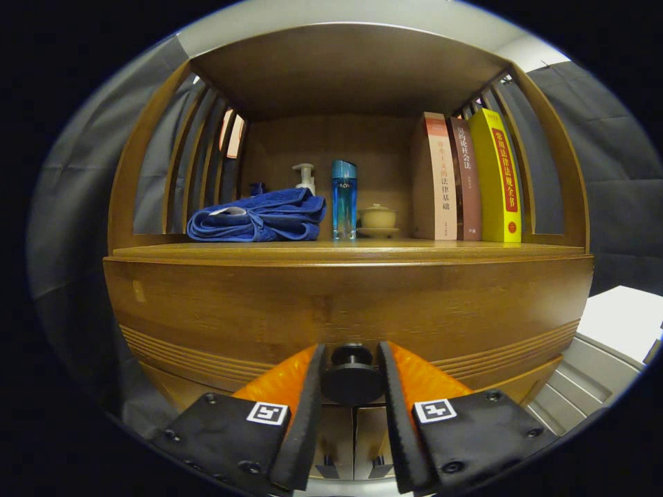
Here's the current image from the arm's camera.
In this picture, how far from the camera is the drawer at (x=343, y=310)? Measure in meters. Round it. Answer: I'd say 0.14 meters.
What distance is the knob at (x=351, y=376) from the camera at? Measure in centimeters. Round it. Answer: Looks like 10 centimeters.
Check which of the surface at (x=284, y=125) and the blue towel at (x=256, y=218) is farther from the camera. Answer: I'd go with the surface at (x=284, y=125).
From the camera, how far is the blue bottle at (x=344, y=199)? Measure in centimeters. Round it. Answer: It's roughly 47 centimeters from the lens.
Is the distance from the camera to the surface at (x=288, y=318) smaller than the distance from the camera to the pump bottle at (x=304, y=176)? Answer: yes
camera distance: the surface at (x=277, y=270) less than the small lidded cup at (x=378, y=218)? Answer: yes
